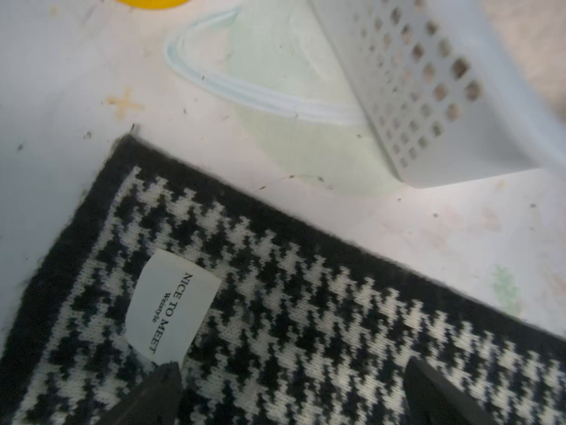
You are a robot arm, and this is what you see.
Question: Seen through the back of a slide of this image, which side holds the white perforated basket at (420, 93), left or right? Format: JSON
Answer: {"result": "left"}

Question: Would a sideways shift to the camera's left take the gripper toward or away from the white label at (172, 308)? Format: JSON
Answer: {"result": "toward"}

